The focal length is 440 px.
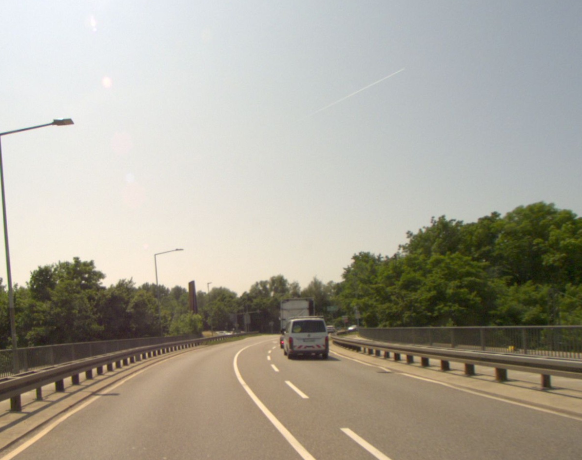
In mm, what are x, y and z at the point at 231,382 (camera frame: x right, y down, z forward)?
(-1707, 4420, 12698)

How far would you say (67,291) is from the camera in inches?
1299

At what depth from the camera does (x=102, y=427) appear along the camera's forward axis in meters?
6.65

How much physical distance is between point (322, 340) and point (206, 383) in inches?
330

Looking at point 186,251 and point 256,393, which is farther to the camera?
point 186,251

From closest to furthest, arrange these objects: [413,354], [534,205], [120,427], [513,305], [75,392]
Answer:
[120,427] < [75,392] < [413,354] < [513,305] < [534,205]

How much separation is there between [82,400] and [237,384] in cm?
481

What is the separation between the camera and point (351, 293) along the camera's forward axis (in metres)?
67.7

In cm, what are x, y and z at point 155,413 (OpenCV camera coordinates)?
(-258, 349, 788)

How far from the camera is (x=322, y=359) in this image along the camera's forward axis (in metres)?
21.9

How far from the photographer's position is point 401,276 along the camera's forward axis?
59.6 meters

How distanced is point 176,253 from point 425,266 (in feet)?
115

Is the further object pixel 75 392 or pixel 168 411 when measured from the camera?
pixel 75 392

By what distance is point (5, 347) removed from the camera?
35.6 meters

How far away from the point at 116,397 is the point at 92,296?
26802 millimetres

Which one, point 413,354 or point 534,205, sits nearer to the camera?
point 413,354

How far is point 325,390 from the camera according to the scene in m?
11.3

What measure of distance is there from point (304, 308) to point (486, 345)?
61.0 feet

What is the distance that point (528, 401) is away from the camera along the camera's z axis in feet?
31.3

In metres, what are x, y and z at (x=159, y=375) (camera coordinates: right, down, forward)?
(-4.58, 5.00, 14.58)

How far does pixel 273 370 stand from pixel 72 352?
9.09m

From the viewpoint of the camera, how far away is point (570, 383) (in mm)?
8910

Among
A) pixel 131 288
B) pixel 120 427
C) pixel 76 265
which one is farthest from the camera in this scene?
pixel 131 288
